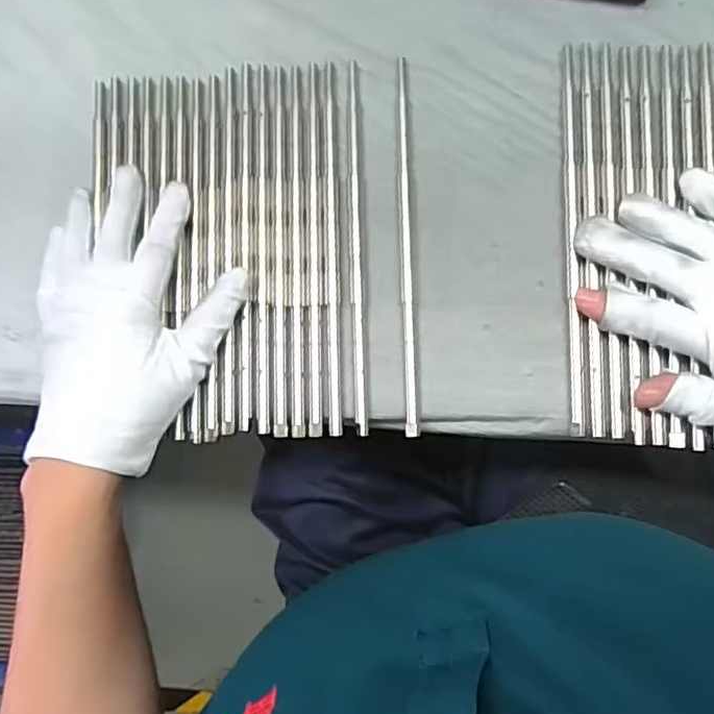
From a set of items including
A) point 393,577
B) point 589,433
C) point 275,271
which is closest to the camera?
point 393,577

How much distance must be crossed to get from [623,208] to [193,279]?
0.239 metres

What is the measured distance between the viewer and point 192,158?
0.373m

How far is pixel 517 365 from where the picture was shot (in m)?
0.328

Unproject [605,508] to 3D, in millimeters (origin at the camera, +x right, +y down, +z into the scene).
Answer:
(171, 104, 411)

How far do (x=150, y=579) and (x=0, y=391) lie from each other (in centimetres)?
83.5

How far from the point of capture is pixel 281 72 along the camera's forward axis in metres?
0.369

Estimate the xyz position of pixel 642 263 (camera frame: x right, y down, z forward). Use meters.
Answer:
(0.142, -0.046, 0.296)

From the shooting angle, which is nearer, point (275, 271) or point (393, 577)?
point (393, 577)

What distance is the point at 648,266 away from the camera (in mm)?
295

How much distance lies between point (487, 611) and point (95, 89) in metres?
0.366

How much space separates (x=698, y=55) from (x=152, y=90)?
0.311m

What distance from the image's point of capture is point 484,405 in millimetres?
330

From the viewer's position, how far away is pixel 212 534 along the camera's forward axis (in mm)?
1134

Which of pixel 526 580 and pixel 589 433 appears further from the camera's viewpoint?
pixel 589 433

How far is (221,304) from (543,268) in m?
0.176

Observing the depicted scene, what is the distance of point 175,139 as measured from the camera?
0.377 metres

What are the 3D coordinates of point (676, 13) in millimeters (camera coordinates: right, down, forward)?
(174, -186, 327)

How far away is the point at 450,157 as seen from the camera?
345 millimetres

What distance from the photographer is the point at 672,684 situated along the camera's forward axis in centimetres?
17.4

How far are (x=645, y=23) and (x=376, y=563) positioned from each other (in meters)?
0.316

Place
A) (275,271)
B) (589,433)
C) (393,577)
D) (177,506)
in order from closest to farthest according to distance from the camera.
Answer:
(393,577)
(589,433)
(275,271)
(177,506)

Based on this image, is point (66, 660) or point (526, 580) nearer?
point (526, 580)
